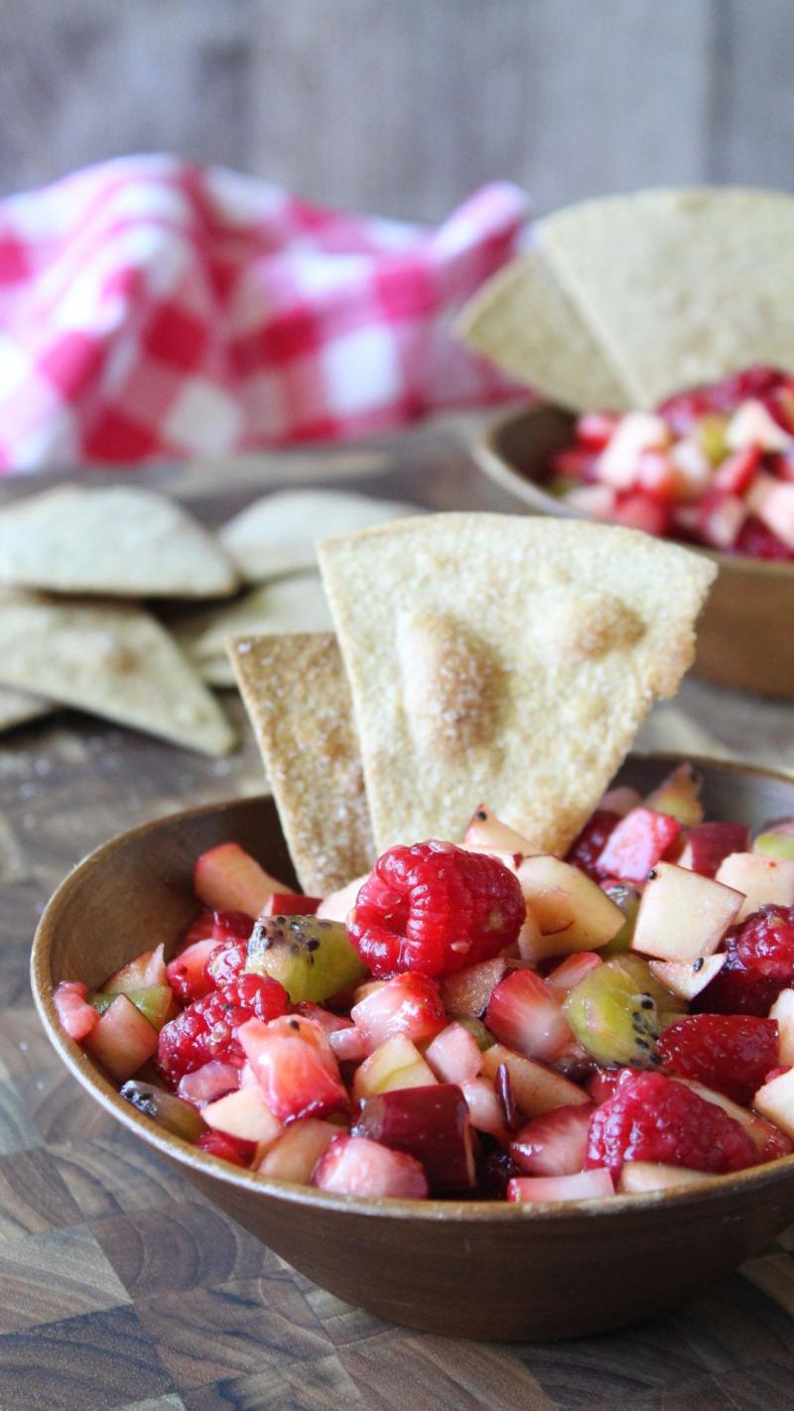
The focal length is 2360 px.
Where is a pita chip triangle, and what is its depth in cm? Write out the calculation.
Location: (505, 664)
Edges: (358, 731), (714, 568)
Size in the image = √((714 − 358)² + (731 − 568)²) = 392 px
Real size ≈ 6.3 cm
Depth = focal length × real size / size in the image = 2360 × 6.3 / 392 = 37.9 cm
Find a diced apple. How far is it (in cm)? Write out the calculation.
Location: (425, 1130)
Edges: (365, 1098), (472, 1163)
Size in the image = √((472 − 365)² + (1163 − 1098)²) = 125 px
Real size ≈ 1.5 cm
Depth = focal length × real size / size in the image = 2360 × 1.5 / 125 = 28.3 cm
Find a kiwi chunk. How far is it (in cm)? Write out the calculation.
Location: (620, 1012)
Edges: (605, 962), (639, 1067)
Size in the image = √((639 − 605)² + (1067 − 962)²) = 110 px
Real size ≈ 1.4 cm
Depth = focal length × real size / size in the image = 2360 × 1.4 / 110 = 30.0 cm
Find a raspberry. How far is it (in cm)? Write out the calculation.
Location: (435, 910)
Edges: (347, 926), (522, 896)
Size in the image = √((522 − 347)² + (926 − 896)²) = 178 px
Real size ≈ 2.3 cm
Depth = focal length × real size / size in the image = 2360 × 2.3 / 178 = 30.5 cm
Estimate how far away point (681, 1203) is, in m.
0.275
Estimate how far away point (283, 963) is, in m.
0.315
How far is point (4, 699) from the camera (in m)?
0.489
